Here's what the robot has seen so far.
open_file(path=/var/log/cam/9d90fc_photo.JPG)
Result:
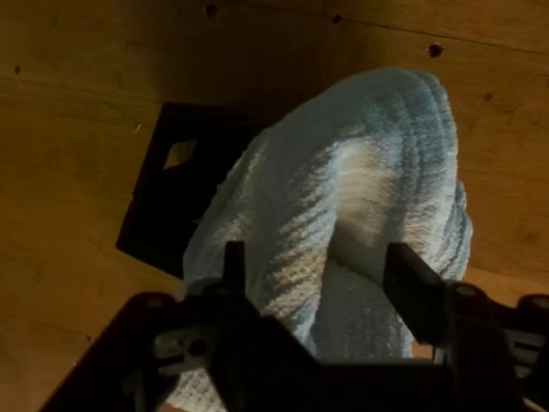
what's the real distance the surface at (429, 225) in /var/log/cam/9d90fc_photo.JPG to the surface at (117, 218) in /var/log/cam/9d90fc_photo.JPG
26.8 centimetres
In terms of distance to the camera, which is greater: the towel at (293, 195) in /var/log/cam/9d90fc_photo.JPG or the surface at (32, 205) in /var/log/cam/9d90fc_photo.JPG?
The surface at (32, 205) in /var/log/cam/9d90fc_photo.JPG
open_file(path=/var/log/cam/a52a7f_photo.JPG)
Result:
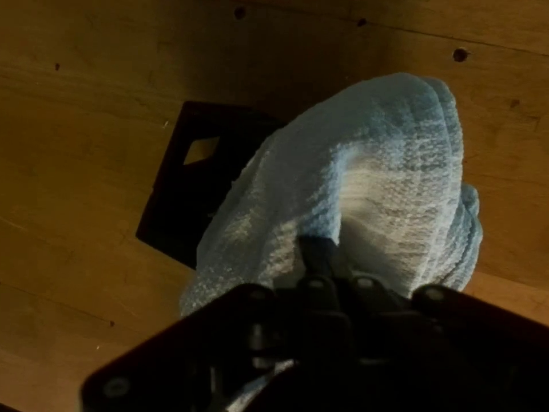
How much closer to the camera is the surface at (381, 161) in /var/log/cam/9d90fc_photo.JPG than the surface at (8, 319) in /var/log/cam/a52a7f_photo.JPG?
26.7 centimetres
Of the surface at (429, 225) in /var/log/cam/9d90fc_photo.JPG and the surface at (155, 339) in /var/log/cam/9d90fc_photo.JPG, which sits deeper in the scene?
The surface at (429, 225) in /var/log/cam/9d90fc_photo.JPG
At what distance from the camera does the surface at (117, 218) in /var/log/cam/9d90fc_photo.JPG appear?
35.3 centimetres
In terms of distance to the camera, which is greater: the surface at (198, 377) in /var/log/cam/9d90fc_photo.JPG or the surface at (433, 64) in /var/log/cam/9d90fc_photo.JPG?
The surface at (433, 64) in /var/log/cam/9d90fc_photo.JPG
